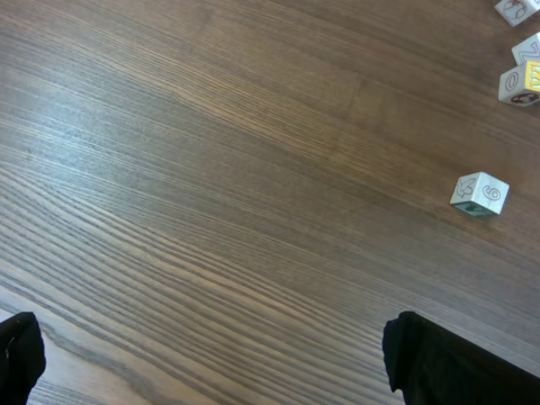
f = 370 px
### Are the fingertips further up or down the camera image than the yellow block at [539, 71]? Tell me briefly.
In the camera image, the fingertips appear further down.

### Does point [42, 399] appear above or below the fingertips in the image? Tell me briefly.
In the image, point [42, 399] is below the fingertips.

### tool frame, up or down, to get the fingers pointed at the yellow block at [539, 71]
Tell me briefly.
It's up in the gripper's frame.

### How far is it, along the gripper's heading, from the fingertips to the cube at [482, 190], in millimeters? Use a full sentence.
Only counting the approach direction, the cube at [482, 190] is forward of the fingertip plane by 229 mm.

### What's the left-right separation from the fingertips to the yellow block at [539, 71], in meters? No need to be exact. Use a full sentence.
The TCP must translate sideways to align with the yellow block at [539, 71], by 0.31 m right.

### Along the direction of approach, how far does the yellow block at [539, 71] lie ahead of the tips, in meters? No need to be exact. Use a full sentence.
Measured along the approach axis, the fingertips are short of the yellow block at [539, 71] by 0.30 m.

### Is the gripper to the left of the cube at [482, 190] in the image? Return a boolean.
True

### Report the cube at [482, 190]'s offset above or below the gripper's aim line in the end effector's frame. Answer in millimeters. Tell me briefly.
You'd move 61 mm down.

